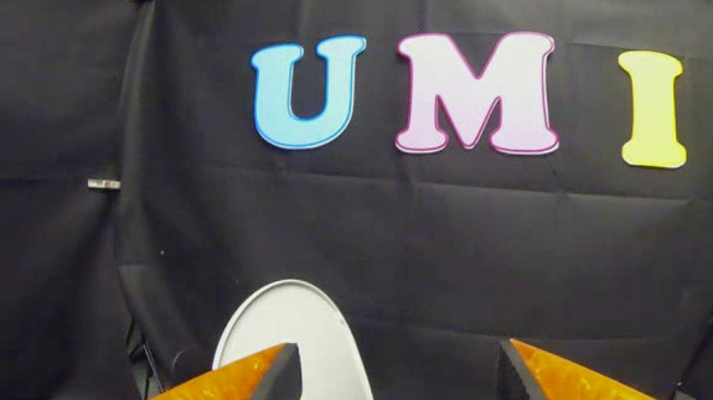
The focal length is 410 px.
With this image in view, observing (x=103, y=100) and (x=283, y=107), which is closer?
(x=283, y=107)

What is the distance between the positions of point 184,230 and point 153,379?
2.271ft

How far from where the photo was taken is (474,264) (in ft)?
2.764

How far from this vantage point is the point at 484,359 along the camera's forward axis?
840 mm

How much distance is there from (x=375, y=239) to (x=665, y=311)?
0.710 m

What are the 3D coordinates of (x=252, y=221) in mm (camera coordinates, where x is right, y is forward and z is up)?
(-277, 1055, -65)

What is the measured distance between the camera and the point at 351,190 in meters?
0.948

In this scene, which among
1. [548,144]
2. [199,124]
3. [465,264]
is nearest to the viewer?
[548,144]

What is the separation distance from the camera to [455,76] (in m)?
0.862

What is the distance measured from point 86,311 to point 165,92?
86.3cm

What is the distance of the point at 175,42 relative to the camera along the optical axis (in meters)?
1.187

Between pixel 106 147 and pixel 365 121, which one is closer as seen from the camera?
pixel 365 121

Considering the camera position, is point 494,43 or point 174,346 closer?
point 494,43

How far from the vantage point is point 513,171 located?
80.9 cm

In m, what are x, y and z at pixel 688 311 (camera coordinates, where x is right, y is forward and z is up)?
(0.744, 0.667, -0.307)

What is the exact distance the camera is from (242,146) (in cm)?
106.2

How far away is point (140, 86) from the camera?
122.8 centimetres

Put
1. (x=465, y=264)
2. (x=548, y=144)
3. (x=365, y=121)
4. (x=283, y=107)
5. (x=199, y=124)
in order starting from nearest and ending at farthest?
1. (x=548, y=144)
2. (x=465, y=264)
3. (x=365, y=121)
4. (x=283, y=107)
5. (x=199, y=124)

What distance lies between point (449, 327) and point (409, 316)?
0.317ft

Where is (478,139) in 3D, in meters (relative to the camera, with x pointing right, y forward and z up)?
(0.260, 0.839, 0.150)

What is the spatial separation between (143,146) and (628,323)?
1.488m

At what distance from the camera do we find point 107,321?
1143 millimetres

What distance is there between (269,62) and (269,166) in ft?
1.093
